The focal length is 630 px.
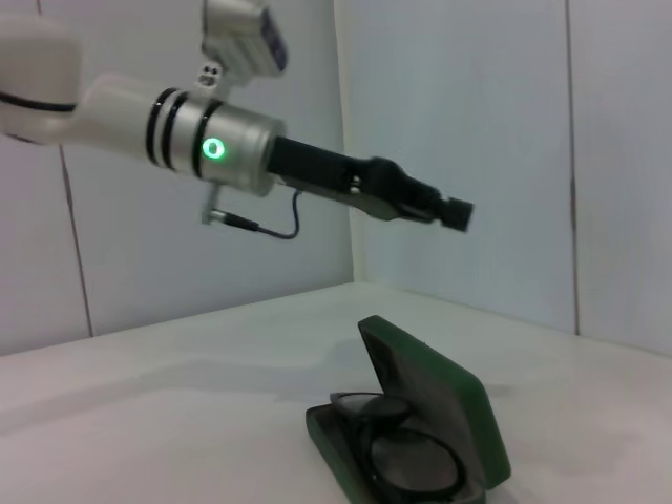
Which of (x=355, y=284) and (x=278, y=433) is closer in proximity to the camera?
(x=278, y=433)

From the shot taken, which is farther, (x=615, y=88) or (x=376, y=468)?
(x=615, y=88)

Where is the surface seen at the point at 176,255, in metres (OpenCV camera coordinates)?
(-0.224, 0.003, 0.858)

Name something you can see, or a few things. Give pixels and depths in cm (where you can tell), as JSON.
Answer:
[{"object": "case", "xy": [441, 419], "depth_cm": 39.7}, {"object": "glasses", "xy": [405, 457]}]

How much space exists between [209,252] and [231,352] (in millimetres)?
213

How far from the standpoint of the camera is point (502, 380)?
1.928 feet

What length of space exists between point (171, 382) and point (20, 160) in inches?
12.82

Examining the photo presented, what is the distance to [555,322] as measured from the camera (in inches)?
27.78

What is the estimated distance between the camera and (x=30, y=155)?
74.1cm

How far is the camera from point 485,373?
60.7 cm

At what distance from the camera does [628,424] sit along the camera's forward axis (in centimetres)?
49.0

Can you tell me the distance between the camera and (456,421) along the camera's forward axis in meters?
0.374

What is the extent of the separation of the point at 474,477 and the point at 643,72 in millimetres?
393

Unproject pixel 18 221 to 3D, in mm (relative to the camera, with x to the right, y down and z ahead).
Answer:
(-377, -38, 745)

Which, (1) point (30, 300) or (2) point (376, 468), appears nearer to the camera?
(2) point (376, 468)

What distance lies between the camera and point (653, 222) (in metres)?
0.583

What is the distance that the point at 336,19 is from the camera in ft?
3.113

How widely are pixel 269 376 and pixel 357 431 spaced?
21.9 centimetres
